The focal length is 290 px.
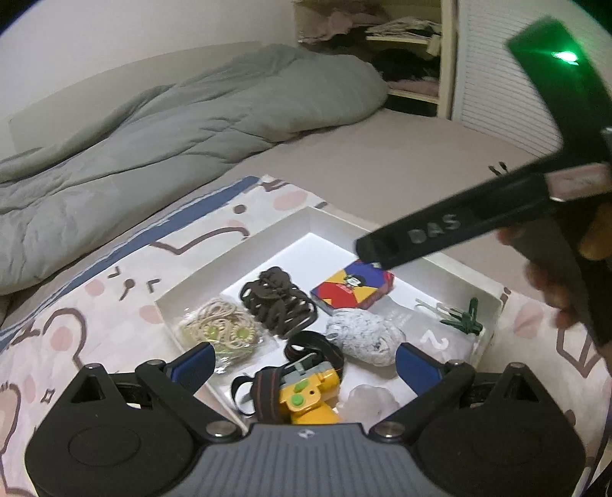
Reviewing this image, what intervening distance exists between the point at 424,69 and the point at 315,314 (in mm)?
1344

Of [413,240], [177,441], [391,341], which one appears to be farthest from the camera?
[391,341]

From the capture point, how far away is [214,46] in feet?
2.897

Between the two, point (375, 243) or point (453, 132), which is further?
point (453, 132)

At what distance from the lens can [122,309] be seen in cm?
35.7

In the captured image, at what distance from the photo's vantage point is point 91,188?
49.3 centimetres

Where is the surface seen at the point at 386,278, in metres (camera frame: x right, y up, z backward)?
(0.101, 0.001, -0.346)

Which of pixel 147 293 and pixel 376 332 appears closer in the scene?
pixel 376 332

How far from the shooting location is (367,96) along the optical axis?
3.121 ft

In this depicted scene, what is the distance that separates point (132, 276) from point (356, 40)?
51.98 inches

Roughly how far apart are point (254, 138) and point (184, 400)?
0.801 meters

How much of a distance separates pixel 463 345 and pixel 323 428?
0.847ft

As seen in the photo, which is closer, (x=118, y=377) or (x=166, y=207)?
(x=118, y=377)

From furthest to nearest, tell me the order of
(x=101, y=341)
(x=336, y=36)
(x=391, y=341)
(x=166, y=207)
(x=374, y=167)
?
(x=336, y=36) > (x=374, y=167) > (x=166, y=207) > (x=101, y=341) > (x=391, y=341)

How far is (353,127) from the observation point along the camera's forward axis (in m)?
0.908

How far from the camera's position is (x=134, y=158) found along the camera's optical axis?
548mm

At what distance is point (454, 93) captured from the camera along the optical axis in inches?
34.09

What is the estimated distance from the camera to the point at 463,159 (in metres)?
0.705

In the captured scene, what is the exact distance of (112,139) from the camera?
585 mm

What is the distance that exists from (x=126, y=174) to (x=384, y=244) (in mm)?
651

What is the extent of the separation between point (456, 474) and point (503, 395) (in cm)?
3.8

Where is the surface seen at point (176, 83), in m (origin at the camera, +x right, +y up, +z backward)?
(-0.471, 0.718, -0.787)

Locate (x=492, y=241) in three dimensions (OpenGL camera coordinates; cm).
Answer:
(34.4, 7.0, -44.1)
